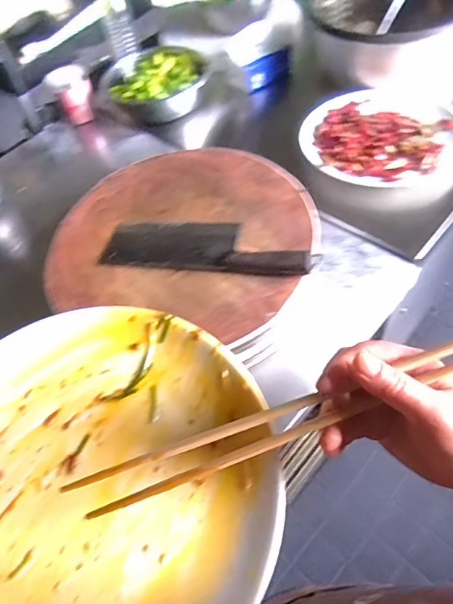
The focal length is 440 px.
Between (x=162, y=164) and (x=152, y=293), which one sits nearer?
(x=152, y=293)

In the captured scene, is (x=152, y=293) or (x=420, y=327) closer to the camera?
(x=152, y=293)

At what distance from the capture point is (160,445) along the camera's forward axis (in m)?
0.361

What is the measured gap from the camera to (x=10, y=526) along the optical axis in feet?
1.093

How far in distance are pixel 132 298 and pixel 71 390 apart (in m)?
0.259

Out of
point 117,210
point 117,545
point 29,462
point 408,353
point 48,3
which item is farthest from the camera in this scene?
point 48,3

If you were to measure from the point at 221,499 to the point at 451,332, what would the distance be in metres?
1.386

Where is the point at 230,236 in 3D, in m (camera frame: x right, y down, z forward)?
(0.006, -0.099, 0.663)

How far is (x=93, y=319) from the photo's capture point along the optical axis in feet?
1.354

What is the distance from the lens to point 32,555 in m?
0.320

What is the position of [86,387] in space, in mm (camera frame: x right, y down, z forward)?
(-124, 75, 390)

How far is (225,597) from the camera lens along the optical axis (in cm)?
29.6

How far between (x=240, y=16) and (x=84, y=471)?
3.870 ft

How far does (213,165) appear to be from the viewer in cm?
78.0

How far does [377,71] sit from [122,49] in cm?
61.4

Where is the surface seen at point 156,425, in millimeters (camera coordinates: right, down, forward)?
(-59, 104, 370)

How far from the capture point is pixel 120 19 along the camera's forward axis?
1059 millimetres

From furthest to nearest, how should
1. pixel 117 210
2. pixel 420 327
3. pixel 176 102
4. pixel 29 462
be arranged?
pixel 420 327
pixel 176 102
pixel 117 210
pixel 29 462

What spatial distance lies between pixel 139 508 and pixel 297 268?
1.220 feet

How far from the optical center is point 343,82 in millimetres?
1000

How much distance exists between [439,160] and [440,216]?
114 mm

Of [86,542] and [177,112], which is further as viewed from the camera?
[177,112]

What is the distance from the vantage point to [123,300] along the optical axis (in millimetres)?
635
